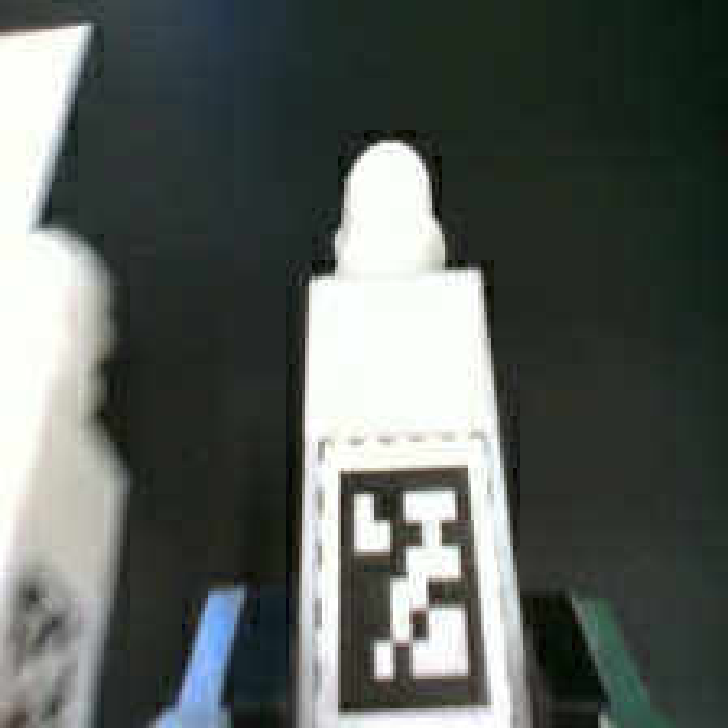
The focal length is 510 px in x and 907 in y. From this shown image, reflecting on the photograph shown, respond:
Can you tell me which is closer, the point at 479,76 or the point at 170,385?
the point at 170,385

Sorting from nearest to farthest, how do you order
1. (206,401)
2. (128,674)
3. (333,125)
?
(128,674) < (206,401) < (333,125)

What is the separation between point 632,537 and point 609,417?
16mm

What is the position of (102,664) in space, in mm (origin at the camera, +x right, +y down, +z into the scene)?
(-57, 37, 109)

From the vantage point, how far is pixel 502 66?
0.16m

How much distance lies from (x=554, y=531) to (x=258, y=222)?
9.1cm

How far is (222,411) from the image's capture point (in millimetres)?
127

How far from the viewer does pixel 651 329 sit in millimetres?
122

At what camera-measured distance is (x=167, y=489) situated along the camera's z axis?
0.12 metres

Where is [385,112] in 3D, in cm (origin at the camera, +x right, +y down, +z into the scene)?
(0.5, -4.2, 15.7)

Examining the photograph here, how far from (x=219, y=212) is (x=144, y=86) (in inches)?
1.89

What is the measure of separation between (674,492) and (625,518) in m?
0.01

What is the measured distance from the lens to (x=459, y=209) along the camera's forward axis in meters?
0.14

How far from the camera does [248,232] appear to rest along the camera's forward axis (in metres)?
0.15

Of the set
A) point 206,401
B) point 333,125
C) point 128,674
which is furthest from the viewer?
point 333,125

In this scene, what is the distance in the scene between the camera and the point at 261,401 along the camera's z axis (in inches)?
4.99

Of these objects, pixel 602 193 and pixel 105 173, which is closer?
pixel 602 193

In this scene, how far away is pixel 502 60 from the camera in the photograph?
0.16 metres

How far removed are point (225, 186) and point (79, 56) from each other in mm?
74

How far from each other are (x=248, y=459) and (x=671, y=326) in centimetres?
10.2

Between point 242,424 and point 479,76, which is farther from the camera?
point 479,76

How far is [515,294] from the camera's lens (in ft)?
0.42

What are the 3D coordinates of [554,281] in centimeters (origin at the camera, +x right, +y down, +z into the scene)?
(4.7, -1.1, 13.0)
